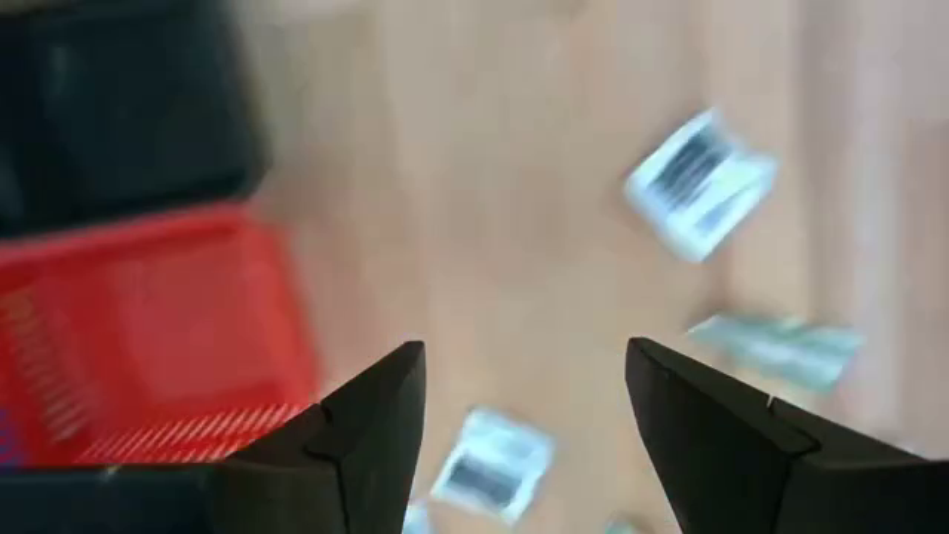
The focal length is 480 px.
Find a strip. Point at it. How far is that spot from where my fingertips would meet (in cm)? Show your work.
Where the fingertips would meet: pixel (522, 355), depth ~ 11.0 cm
Strip: pixel (774, 349), depth ~ 24.1 cm
Ahead = object depth - fingertip depth = 24.1 - 11.0 = 13.1 cm
Right of the fingertips ~ 14.0 cm
Down from the fingertips ~ 2.0 cm
Distance = sqrt(ahead**2 + right**2 + down**2) = sqrt(13.1**2 + 14.0**2 + 2.0**2) = 19.3 cm
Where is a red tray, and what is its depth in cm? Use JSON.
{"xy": [135, 341], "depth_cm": 24.2}
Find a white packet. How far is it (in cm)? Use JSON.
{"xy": [697, 183], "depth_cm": 22.3}
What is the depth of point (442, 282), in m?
0.24
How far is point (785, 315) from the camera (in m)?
0.24
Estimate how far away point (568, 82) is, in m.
0.22
